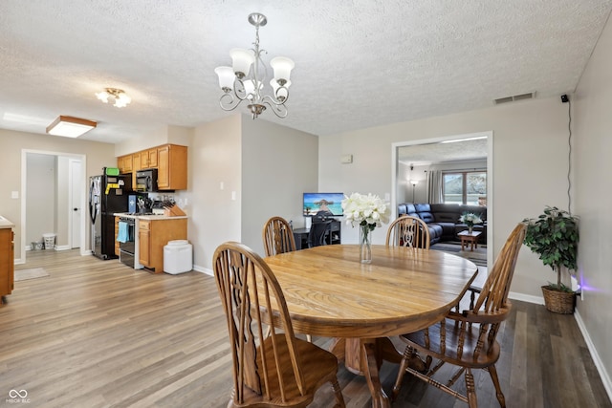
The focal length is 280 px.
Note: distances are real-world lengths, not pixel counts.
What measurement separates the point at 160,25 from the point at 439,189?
8750mm

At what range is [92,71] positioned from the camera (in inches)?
99.0

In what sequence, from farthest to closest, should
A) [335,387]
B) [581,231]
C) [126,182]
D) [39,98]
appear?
[126,182] > [39,98] > [581,231] > [335,387]

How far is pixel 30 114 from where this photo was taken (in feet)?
12.5

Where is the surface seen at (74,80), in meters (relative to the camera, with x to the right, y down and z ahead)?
(-2.23, -1.19, 2.73)

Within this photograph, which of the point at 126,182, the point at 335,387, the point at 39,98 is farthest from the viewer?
the point at 126,182

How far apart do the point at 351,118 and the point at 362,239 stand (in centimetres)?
257

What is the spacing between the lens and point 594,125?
2098 mm

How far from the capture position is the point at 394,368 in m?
1.88

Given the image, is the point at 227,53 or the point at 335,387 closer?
the point at 335,387

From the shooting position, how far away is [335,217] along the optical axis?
4.75 m

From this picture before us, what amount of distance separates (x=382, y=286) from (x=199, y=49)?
2095mm

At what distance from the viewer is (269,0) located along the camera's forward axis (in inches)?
63.6

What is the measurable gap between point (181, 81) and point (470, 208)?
7627 millimetres

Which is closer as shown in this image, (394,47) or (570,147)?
(394,47)

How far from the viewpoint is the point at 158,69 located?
2.47 m

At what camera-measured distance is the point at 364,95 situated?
308cm

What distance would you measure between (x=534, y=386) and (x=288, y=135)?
3.92m

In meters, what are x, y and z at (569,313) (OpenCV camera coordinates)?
(2.57, 1.07, 2.77)

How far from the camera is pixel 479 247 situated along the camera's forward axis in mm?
6723

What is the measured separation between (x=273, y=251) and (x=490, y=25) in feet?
7.20

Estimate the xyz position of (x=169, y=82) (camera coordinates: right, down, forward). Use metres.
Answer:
(-1.32, -1.18, 2.76)

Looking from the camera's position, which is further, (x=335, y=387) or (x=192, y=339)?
(x=192, y=339)
